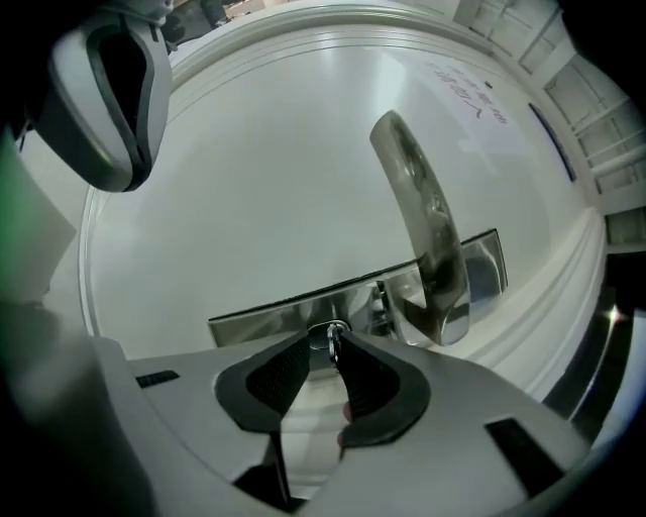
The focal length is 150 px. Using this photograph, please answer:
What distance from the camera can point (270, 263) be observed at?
0.14 m

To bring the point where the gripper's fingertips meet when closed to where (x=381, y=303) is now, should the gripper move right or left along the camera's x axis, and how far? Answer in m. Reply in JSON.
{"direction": "right", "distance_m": 0.053}

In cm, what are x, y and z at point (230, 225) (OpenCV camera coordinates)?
(-9.8, -3.3, 14.2)

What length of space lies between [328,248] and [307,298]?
0.153 feet

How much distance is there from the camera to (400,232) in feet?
0.42

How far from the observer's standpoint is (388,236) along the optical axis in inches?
5.02

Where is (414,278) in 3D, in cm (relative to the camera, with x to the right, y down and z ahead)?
(7.4, 1.7, 11.5)

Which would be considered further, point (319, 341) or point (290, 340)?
point (319, 341)

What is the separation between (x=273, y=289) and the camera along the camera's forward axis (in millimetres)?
134

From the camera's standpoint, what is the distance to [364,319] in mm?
117

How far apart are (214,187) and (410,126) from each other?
0.790 feet

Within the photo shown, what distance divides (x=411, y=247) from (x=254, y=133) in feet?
0.72

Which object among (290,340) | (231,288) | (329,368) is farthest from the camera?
(231,288)

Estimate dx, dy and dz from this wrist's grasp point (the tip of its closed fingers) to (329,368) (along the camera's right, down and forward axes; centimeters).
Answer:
(1.1, 4.4, 1.0)

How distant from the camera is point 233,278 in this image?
138mm

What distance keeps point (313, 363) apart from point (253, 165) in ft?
0.68

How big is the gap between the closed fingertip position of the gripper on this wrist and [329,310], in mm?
21

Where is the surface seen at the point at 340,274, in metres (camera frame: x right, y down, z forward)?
(0.014, 0.015, 0.129)

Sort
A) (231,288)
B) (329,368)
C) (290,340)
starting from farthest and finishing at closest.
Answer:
(231,288)
(329,368)
(290,340)

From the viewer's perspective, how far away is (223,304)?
0.14 metres

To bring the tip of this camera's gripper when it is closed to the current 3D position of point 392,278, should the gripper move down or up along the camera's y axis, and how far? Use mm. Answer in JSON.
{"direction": "up", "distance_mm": 35}

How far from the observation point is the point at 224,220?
0.470 feet

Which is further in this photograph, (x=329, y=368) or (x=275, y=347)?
(x=329, y=368)

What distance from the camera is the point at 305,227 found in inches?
5.31

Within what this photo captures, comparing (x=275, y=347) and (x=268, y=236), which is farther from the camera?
(x=268, y=236)

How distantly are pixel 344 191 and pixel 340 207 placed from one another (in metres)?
0.02

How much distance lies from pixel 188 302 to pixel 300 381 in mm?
157
